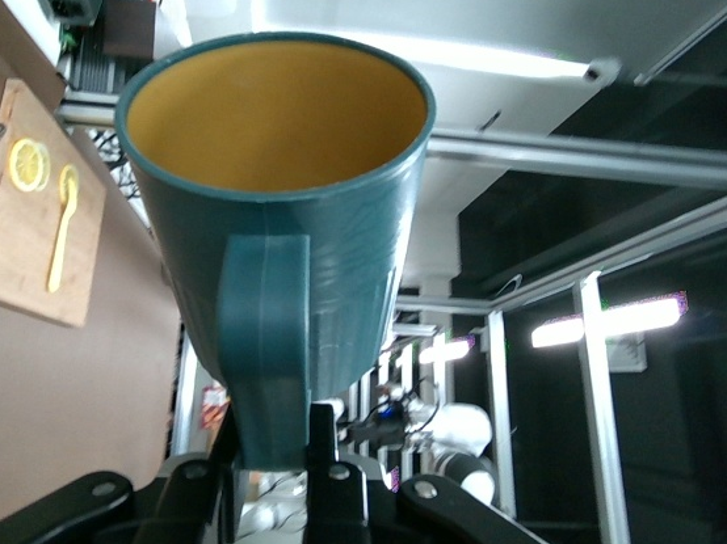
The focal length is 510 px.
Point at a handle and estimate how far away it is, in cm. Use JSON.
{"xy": [264, 285], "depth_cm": 10.1}
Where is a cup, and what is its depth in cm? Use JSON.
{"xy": [273, 144], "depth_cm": 17.1}
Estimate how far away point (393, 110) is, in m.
0.145
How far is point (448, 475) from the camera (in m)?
0.960
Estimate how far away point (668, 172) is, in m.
0.779
